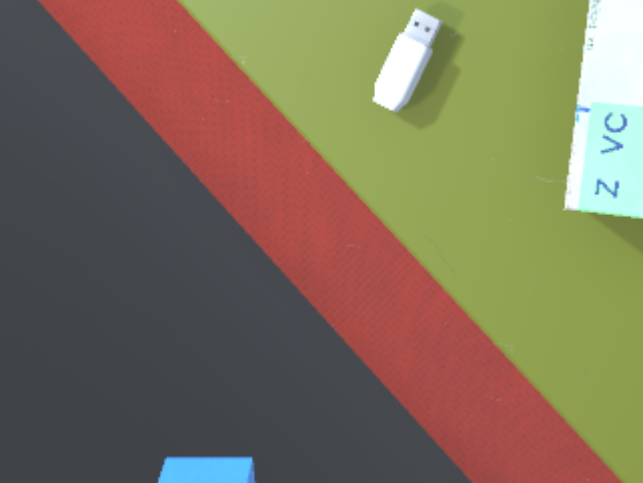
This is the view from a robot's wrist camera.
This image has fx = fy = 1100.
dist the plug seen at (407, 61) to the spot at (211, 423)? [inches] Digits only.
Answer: 23.9
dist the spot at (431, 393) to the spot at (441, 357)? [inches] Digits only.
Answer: 1.9
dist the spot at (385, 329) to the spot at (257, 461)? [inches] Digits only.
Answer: 15.7
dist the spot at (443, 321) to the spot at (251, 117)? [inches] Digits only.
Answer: 14.2
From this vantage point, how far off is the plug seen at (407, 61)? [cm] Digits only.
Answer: 46.3
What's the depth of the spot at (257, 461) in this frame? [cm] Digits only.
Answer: 101.0
